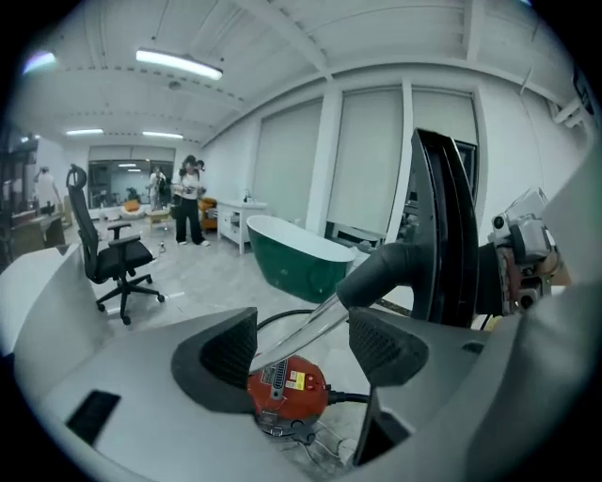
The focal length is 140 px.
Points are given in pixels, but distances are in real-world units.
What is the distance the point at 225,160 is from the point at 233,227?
211.2 centimetres

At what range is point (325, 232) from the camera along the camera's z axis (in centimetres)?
211.3

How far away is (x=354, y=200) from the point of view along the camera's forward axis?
160.6 cm

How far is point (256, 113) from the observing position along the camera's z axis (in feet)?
7.369

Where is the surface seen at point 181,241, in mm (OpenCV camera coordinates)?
(-2160, 70, 2055)

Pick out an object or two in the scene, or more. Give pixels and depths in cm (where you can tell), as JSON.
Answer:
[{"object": "shiny wand", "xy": [306, 332]}, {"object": "office chair", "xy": [113, 260]}, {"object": "green bathtub", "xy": [302, 264], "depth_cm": 120.2}]

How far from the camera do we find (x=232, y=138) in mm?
2781

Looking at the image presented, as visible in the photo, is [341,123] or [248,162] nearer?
[341,123]

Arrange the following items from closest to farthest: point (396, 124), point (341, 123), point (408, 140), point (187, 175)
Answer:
1. point (408, 140)
2. point (396, 124)
3. point (341, 123)
4. point (187, 175)

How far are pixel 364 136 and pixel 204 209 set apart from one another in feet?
10.737

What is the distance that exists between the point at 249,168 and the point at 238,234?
54.38 inches

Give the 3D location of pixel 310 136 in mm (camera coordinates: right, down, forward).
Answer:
(108, -1472, 1801)

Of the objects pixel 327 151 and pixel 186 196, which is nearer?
pixel 327 151

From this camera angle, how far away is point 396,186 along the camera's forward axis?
51.78 inches

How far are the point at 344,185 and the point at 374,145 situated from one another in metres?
0.597

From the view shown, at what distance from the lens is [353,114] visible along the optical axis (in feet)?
4.620

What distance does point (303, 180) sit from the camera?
197.3 centimetres

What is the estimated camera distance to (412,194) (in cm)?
128.2
